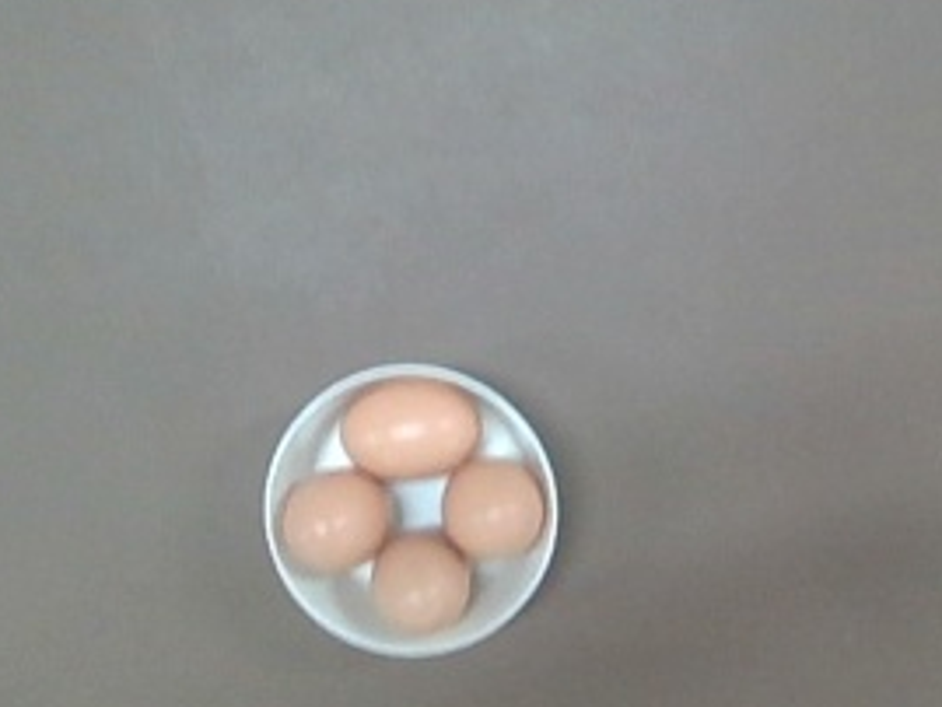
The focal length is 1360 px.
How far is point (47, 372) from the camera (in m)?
0.589
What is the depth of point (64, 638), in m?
0.604
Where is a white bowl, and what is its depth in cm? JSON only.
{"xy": [506, 586], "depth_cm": 56.5}
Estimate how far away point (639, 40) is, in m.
0.577
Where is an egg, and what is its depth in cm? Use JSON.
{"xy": [411, 428], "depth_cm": 55.1}
